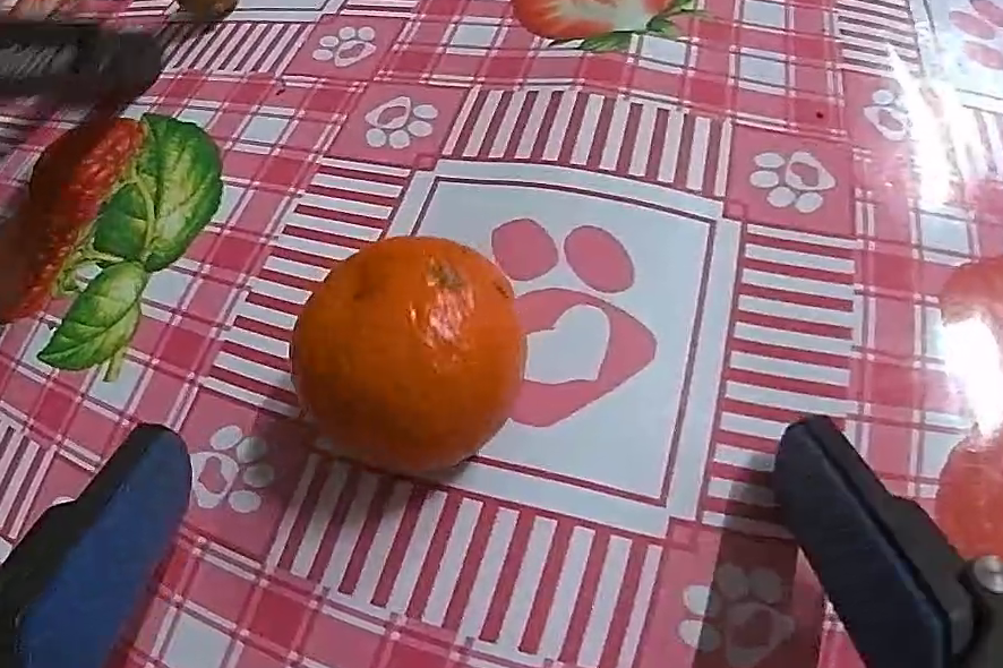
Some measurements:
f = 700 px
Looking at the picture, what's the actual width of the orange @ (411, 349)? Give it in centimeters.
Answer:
3.6 centimeters
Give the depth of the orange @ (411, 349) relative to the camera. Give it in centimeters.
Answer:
9.8 centimeters
